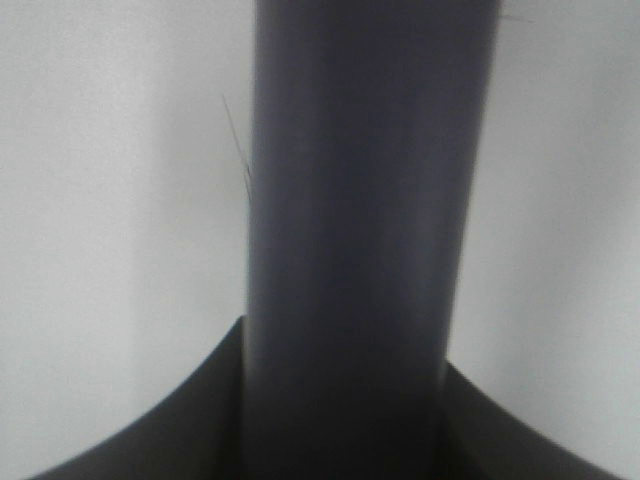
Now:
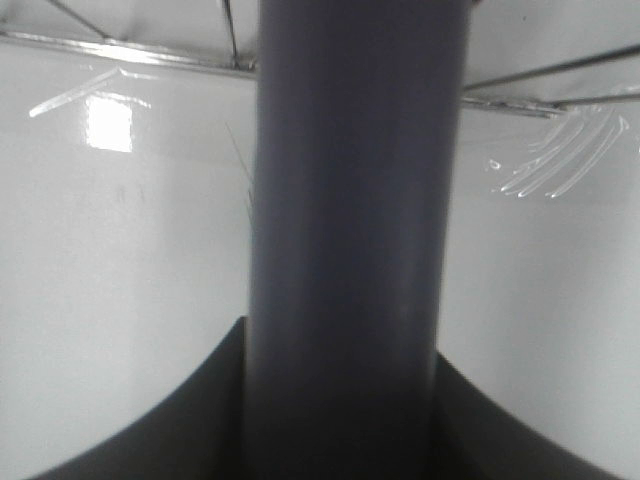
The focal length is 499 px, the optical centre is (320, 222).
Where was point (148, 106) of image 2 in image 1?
out of view
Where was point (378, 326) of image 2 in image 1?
moved
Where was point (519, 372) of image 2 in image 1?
[549, 196]
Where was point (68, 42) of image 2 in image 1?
out of view
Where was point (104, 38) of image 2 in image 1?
out of view
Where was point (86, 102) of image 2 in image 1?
out of view
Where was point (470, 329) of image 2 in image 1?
[500, 141]
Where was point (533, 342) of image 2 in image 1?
[569, 161]
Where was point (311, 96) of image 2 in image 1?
moved
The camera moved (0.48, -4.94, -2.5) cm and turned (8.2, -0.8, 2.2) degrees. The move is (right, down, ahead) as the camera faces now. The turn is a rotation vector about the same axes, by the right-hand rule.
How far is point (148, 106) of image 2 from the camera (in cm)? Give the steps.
Same point in image 1: out of view, so can't triangulate
Depth ≈ 17.1 cm
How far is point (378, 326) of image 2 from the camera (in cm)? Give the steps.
Same point in image 1: it moved, so can't triangulate
Depth ≈ 7.9 cm
